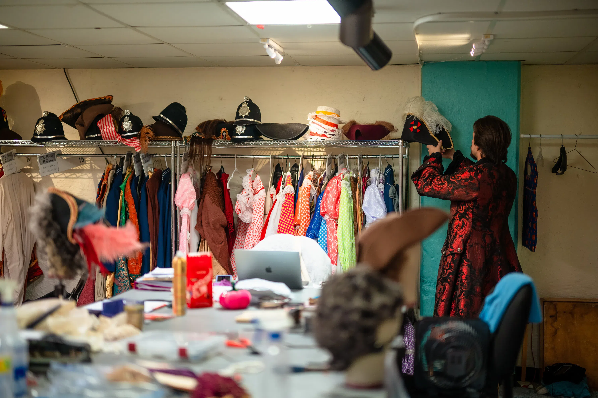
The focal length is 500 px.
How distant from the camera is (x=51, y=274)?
1.91 m

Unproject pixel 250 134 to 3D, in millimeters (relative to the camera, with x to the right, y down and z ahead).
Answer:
(-402, -533, 4113)

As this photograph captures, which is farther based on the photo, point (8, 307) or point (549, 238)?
point (549, 238)

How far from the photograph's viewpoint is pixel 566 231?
4.32 metres

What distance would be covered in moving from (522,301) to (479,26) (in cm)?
204

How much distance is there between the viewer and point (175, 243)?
418cm

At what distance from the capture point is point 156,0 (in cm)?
287

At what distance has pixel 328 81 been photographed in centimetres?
457

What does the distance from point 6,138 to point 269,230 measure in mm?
2624

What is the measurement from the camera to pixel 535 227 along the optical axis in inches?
160

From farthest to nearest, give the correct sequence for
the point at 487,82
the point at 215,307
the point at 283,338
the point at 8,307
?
the point at 487,82 > the point at 215,307 > the point at 283,338 > the point at 8,307

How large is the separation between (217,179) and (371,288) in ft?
10.6

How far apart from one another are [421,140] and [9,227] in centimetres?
368

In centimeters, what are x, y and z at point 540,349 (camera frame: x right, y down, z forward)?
(205, 128, 421)

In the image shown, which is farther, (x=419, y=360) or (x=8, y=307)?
(x=419, y=360)

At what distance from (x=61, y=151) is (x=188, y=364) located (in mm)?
4108

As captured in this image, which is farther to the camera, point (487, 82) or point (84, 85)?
point (84, 85)

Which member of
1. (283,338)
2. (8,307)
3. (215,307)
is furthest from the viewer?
(215,307)

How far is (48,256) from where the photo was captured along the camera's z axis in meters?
1.87

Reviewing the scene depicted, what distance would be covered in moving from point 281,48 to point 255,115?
594 mm

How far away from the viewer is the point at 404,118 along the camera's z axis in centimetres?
411

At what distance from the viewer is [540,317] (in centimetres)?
194

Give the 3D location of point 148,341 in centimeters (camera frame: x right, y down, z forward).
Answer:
(-48, 46, 159)
